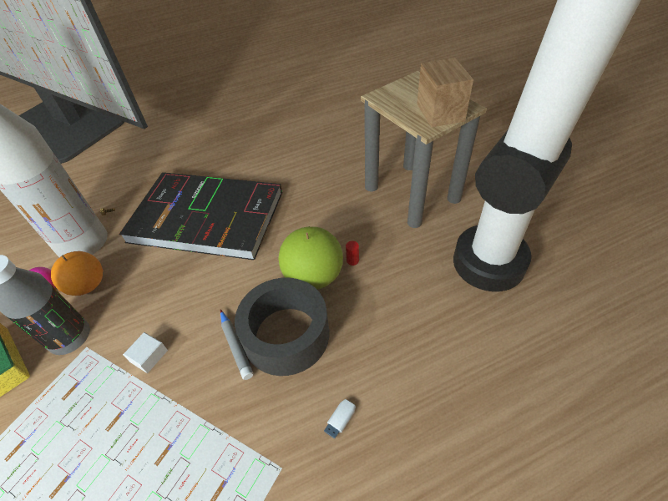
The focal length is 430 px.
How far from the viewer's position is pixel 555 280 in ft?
1.858

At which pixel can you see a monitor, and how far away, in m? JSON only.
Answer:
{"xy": [66, 69], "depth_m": 0.691}

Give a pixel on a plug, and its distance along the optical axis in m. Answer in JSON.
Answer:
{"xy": [340, 418], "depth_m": 0.459}

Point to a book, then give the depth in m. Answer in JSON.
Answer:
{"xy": [204, 215], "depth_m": 0.654}

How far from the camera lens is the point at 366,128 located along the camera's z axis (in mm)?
610

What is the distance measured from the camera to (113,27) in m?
1.176

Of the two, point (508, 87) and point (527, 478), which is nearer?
point (527, 478)

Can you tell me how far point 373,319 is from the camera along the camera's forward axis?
1.787 ft

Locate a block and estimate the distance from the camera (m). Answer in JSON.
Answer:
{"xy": [444, 92], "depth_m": 0.494}

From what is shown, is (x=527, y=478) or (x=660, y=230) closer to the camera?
(x=527, y=478)

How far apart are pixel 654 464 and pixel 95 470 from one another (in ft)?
1.848

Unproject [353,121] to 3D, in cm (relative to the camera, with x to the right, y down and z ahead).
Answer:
(3.8, -24.7, 82.5)

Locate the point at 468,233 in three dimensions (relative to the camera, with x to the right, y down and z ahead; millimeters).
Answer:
(182, -23, 581)

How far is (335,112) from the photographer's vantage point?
84.9 cm

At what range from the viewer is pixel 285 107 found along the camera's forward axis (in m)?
0.871

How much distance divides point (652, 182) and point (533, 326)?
35.5 centimetres

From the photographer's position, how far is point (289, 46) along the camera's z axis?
1043 millimetres

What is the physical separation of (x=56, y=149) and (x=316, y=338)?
66.3 cm

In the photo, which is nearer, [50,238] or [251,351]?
[251,351]

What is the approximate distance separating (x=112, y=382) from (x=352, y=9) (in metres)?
1.082

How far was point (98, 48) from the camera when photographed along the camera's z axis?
602 mm
